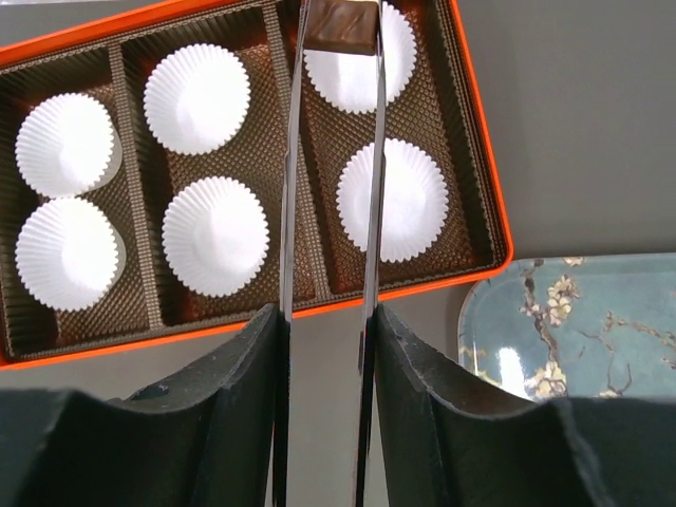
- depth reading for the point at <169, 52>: 27.7 cm.
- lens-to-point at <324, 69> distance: 26.9 cm.
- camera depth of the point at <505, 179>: 27.9 cm.
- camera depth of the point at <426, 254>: 27.2 cm.
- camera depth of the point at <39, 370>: 30.3 cm.
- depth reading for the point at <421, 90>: 27.9 cm.
